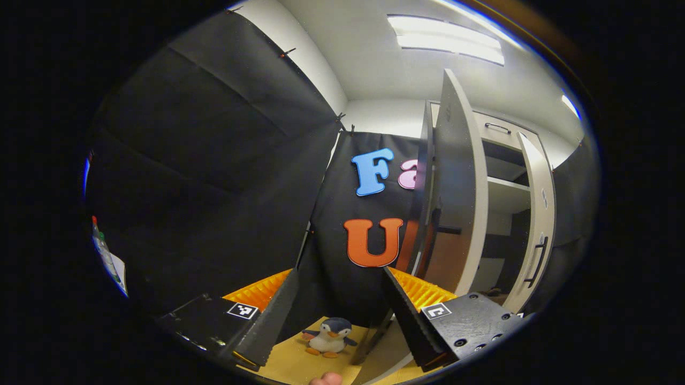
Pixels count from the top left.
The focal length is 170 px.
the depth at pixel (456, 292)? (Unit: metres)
Around 0.097 m.
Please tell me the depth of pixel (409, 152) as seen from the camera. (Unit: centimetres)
102.1 cm, roughly.
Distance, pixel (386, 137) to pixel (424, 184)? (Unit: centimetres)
Close to 89.5 cm.
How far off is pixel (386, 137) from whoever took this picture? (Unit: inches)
About 45.3 in from the camera.
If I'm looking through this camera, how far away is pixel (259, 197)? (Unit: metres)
0.633 m, roughly.
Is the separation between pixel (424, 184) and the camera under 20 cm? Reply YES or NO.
NO.
